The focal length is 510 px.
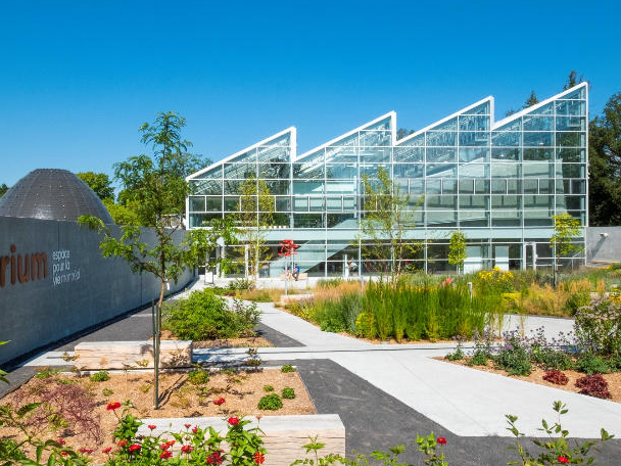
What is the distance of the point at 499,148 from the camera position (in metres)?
27.9

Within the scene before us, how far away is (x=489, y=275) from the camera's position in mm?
17352

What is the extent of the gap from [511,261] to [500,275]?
37.3 feet

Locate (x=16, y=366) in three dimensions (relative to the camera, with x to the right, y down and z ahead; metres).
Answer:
(-4.76, 2.16, 7.95)

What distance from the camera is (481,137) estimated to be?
27.7 metres

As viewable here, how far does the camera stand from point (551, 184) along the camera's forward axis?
2820 cm

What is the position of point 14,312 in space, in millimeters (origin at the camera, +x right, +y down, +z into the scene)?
(-5103, 1366, 8479)

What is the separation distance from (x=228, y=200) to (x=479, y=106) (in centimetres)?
1406

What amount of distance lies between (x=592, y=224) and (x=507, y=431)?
152ft

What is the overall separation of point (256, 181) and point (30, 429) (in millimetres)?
21432

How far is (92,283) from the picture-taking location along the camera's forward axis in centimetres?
1247

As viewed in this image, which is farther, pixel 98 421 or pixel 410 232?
pixel 410 232

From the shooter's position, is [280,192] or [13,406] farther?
[280,192]

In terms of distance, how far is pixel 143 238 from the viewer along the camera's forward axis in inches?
633

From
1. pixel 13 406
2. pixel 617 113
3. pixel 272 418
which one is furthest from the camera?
pixel 617 113

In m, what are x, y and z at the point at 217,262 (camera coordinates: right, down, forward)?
(-1.15, 0.36, 6.16)

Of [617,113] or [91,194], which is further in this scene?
[617,113]

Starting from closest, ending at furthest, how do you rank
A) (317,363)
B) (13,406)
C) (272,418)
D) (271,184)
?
(272,418)
(13,406)
(317,363)
(271,184)

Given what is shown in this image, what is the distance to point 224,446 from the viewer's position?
3.96 meters

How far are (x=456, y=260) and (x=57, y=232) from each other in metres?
19.7

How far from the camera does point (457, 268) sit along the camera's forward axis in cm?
2744

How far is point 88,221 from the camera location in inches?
225

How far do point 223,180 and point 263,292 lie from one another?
1010 centimetres
